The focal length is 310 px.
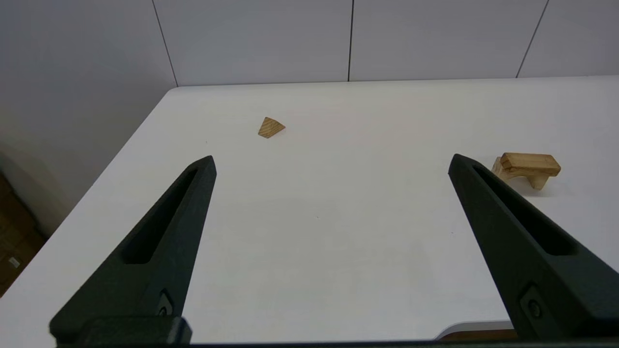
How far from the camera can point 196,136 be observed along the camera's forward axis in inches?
21.35

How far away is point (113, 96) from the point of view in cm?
73.6

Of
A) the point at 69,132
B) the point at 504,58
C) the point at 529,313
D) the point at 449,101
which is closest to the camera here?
the point at 529,313

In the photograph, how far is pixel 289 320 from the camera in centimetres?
28.9

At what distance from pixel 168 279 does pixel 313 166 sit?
1.310 ft

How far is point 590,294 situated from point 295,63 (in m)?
0.694

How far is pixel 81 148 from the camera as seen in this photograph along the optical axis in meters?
0.835

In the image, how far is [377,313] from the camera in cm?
29.4

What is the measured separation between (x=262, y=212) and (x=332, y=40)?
1.443 ft

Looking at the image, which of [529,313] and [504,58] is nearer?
[529,313]

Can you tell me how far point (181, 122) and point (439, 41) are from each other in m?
0.559

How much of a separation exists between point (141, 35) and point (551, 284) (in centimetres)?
78.3

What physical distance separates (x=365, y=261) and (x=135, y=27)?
65.8cm

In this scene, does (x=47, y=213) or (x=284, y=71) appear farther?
(x=47, y=213)

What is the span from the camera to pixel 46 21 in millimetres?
632

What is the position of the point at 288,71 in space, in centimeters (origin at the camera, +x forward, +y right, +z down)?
(70.3, -5.8, -24.2)

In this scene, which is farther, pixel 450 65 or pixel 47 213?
pixel 47 213

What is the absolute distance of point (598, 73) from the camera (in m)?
0.727

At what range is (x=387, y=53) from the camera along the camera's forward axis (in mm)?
681

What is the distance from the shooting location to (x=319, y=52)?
0.677 m

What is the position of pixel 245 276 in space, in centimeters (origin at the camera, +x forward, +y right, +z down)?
(32.7, -7.2, 10.3)

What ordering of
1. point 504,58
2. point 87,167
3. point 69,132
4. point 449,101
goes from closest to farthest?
point 449,101, point 504,58, point 69,132, point 87,167

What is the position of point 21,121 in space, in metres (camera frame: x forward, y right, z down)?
(0.782, -0.739, -0.145)
